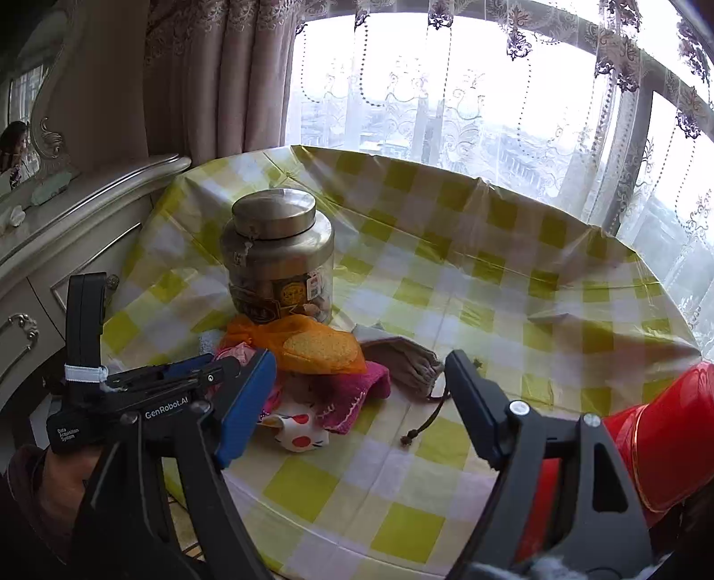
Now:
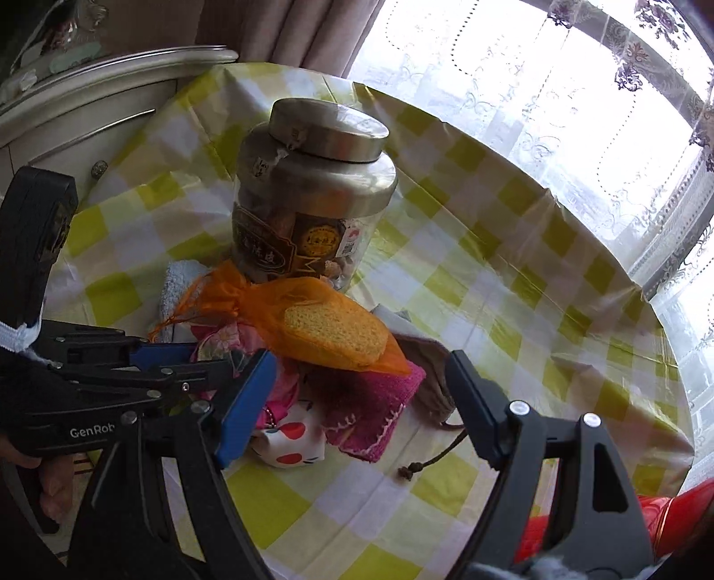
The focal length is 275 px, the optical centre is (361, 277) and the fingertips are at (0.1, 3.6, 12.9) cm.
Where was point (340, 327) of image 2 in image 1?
[318, 346]
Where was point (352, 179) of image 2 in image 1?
[302, 245]
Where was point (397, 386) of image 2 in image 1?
[358, 379]
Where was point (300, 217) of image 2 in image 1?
[275, 282]
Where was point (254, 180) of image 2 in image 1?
[236, 267]
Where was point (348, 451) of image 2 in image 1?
[330, 429]
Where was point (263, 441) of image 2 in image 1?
[282, 431]
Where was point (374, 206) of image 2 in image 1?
[323, 257]
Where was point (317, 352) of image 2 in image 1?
[303, 366]
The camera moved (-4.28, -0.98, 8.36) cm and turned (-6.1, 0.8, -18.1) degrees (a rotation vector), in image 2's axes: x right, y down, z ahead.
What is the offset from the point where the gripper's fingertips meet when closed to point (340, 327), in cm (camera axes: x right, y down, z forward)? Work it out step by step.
Match in image 1: (318, 346)
Lens distortion: small
With the camera's turn undone = (318, 346) rotated by (6.1, -0.8, 18.1) degrees = (300, 299)
Shift in x = 300 − 340 = -40 px
Pixels from centre = 300 − 361 = -61 px
Depth = (focal length × move right − pixels from centre × move ahead) ÷ shift = (275 × (-4.28) − (-61) × 8.36) ÷ (-40) = (-1177 − (-509.96)) ÷ (-40) = -667.04 ÷ (-40) = 16.7 cm
Right of the camera = (x − centre x) × depth ÷ focal length = (340 − 361) × 16.7 ÷ 275 = -1.3 cm
Down from the camera = (y − centre y) × depth ÷ focal length = (327 − 277) × 16.7 ÷ 275 = 3.0 cm
From the fingertips = (right, down, depth) − fingertips = (-1.3, 3.0, 16.7) − (0.1, 3.6, 12.9) = (-1.4, -0.6, 3.8) cm
Would closing now pinch that exact spot? no
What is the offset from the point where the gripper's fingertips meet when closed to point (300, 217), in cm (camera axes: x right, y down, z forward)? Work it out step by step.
Match in image 1: (275, 282)
Lens distortion: too large to triangulate
Depth ≈ 17.9 cm
Right of the camera ≈ -4.1 cm
Down from the camera ≈ -4.0 cm
From the fingertips = (right, down, depth) − fingertips = (-4.1, -4.0, 17.9) − (0.1, 3.6, 12.9) = (-4.2, -7.6, 5.0) cm
Would closing now pinch that exact spot? no
